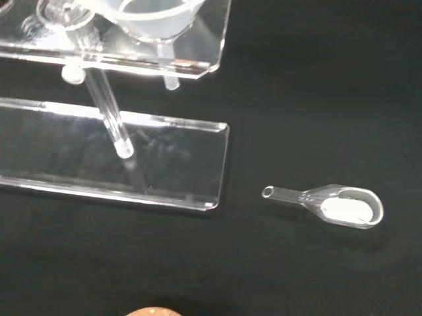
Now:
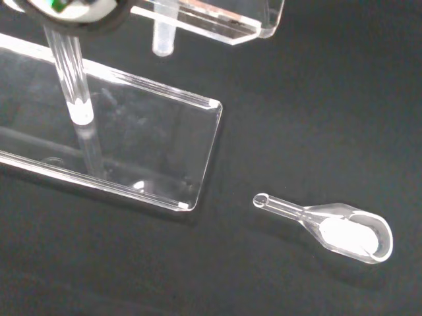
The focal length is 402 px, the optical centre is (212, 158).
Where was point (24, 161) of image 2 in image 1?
[89, 190]
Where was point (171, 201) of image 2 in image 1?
[199, 203]
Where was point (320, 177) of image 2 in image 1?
[316, 167]
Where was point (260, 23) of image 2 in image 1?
[209, 63]
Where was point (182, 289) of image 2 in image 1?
[216, 267]
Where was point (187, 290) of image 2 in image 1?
[220, 267]
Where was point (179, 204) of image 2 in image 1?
[205, 204]
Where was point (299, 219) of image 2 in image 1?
[300, 202]
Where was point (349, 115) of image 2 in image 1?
[334, 115]
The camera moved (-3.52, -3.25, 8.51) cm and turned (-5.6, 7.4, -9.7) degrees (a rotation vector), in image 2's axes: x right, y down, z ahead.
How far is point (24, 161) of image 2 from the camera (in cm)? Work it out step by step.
In image 1: (89, 190)
Lens distortion: small
With the camera's turn undone = (89, 190) rotated by (5.6, -7.4, 9.7) degrees = (29, 125)
Shift in y = 125 - 161 = -36 px
Pixels from centre = 125 - 158 = -33 px
Depth = (focal length × move down - pixels from centre × move ahead) / shift = (402 × (-3.25) - (-33) × 8.51) / (-36) = (-1306.5 - (-280.83)) / (-36) = -1025.67 / (-36) = 28.5 cm
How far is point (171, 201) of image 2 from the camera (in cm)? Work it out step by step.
In image 1: (199, 203)
Lens distortion: small
With the camera's turn undone = (199, 203) rotated by (5.6, -7.4, 9.7) degrees = (143, 157)
Shift in y = 157 - 201 = -44 px
Pixels from centre = 157 - 158 = -1 px
Depth = (focal length × move down - pixels from centre × move ahead) / shift = (402 × (-3.25) - (-1) × 8.51) / (-44) = (-1306.5 - (-8.51)) / (-44) = -1297.99 / (-44) = 29.5 cm
